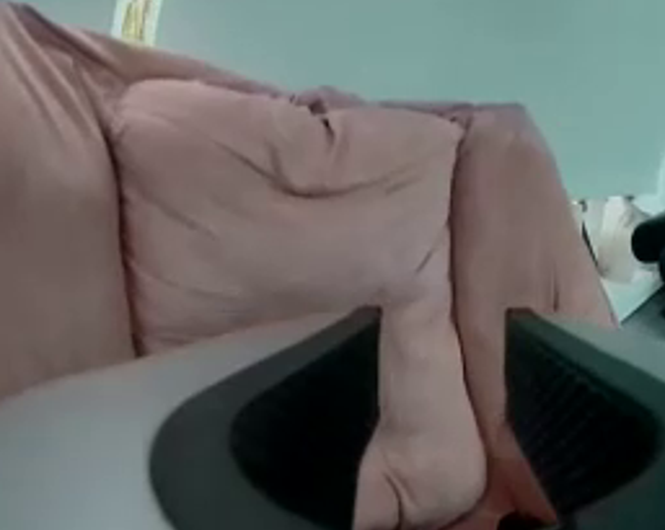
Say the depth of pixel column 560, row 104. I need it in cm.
69.3 cm
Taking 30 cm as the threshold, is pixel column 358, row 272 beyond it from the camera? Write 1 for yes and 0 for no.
1
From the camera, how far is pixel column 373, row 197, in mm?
384 mm
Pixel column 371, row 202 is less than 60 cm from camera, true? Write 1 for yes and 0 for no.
1
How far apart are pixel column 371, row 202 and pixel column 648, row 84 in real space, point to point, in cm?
109.8 cm
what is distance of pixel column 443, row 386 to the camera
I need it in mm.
469 mm
